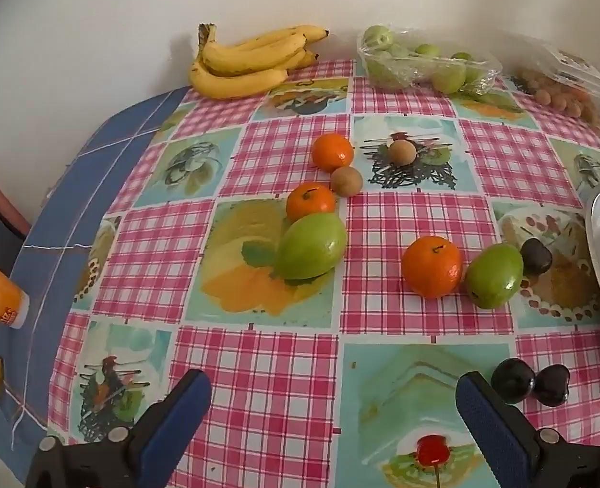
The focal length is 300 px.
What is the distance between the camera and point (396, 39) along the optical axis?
1.155 ft

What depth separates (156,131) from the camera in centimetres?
41.3

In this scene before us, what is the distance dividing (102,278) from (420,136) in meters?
0.363

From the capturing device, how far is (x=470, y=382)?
8.2 cm

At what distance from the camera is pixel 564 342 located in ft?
0.456

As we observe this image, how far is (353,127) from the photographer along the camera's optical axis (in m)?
0.302

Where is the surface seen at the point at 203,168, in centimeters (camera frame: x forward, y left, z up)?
(31.5, 11.0, 8.7)

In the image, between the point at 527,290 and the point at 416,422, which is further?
the point at 527,290

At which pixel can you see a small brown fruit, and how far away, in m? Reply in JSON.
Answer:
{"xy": [346, 181], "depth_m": 0.233}

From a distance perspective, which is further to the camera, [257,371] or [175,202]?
[175,202]

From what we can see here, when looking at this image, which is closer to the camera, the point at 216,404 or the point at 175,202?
the point at 216,404

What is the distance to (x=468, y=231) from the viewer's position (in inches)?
8.12

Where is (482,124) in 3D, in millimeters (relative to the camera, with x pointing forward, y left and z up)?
(278, -206, 149)

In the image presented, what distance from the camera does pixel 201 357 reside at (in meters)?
0.192

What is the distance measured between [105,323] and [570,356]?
391 mm

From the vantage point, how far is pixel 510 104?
0.989 ft

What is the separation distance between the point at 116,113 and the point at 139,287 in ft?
1.845

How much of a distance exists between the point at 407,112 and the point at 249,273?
0.251m
